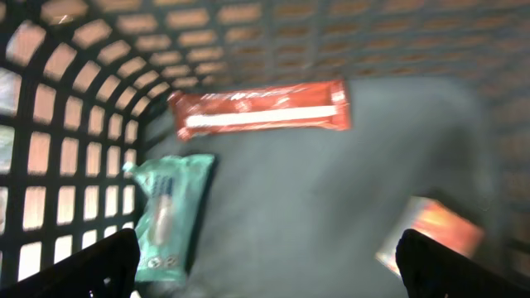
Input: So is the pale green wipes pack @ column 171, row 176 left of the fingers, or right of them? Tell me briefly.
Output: For the pale green wipes pack, it's left.
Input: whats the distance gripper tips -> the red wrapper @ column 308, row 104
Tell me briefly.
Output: Something like 19.5 cm.
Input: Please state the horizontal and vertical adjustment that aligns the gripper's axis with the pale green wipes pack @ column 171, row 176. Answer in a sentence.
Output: It's 8.8 cm to the left and 6.0 cm down in the gripper's frame.
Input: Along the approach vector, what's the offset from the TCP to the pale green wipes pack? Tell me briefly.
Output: Looks like 14.1 cm.
